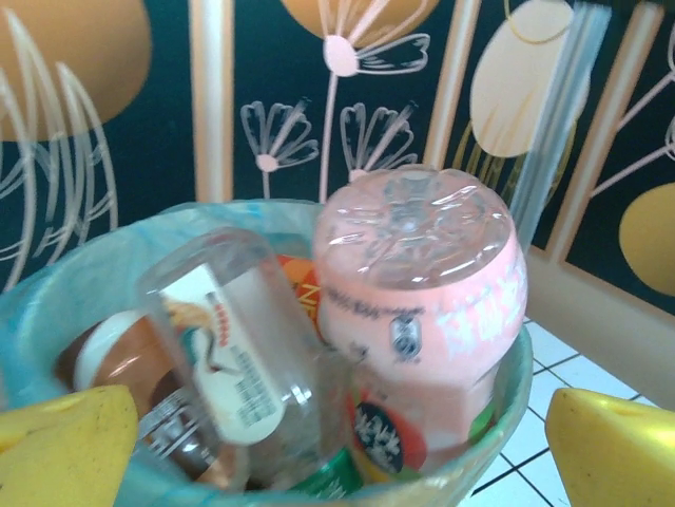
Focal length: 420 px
What's the range from the camera to pixel (32,114)? I need it in centimetres. Roughly is fine.
Answer: Approx. 39 centimeters.
What's the distance from my viewpoint to pixel (659,158)? I need it in centimetres. Roughly is fine.
Answer: Approx. 64 centimeters.
I'd like the distance from the camera to pixel (522,95). I need it in centimetres. Roughly is fine.
Answer: Approx. 70 centimeters.
How much distance lies between pixel (213,446) and pixel (659,158), point to point? I need it in centimetres. Roughly is fine.
Answer: Approx. 75 centimeters.
Tell me which of pixel (269,114) and pixel (213,446) is more distant from the lens.
Answer: Pixel (269,114).
What's the distance from my viewpoint to pixel (651,146)? I need it in centimetres. Roughly is fine.
Answer: Approx. 64 centimeters.
camera to pixel (468,108) distance pls
I need it in centimetres. Roughly is fine.
Answer: Approx. 66 centimeters.
